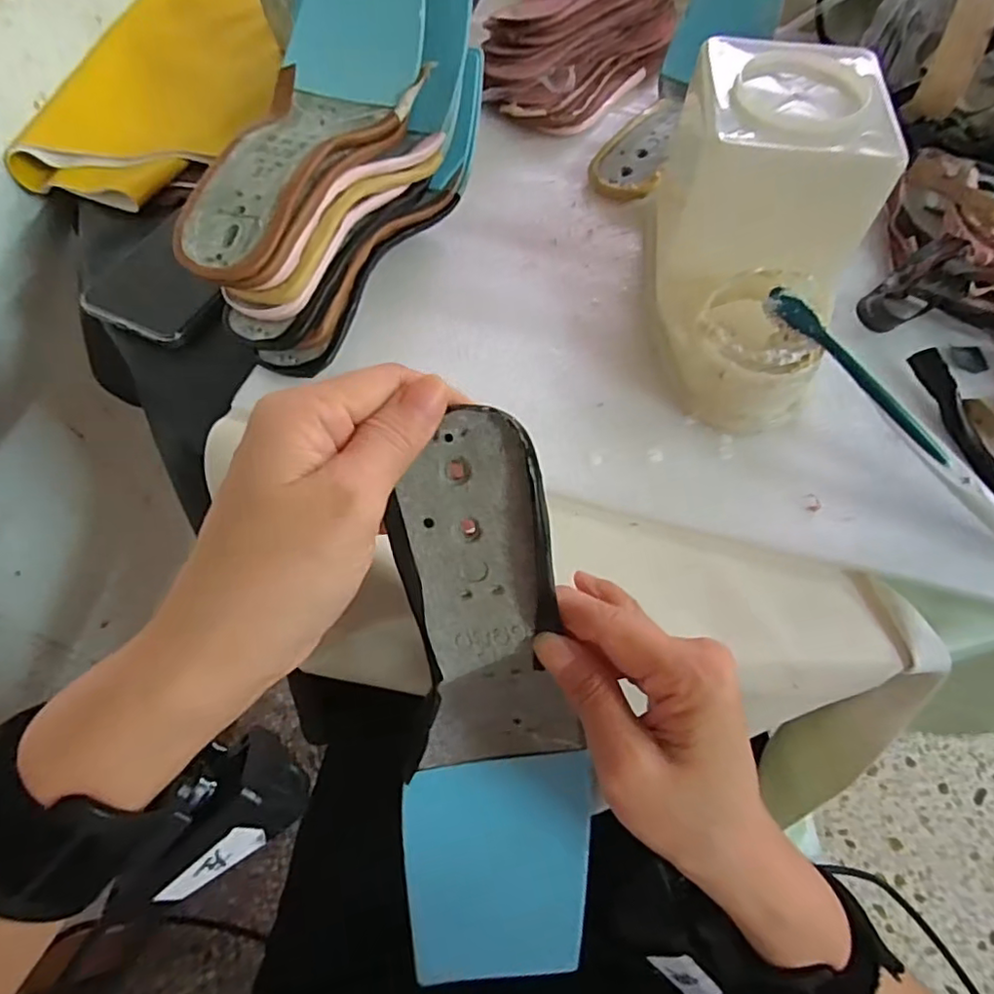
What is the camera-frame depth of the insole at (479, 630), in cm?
24.5
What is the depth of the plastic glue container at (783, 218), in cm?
34.5
